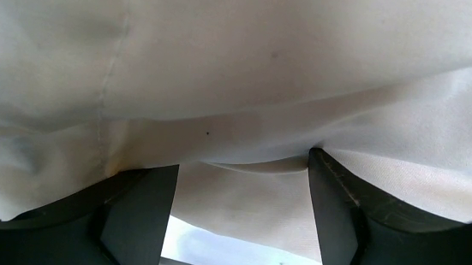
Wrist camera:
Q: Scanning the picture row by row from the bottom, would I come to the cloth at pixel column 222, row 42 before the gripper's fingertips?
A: nope
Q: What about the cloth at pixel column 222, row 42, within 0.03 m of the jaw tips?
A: nope
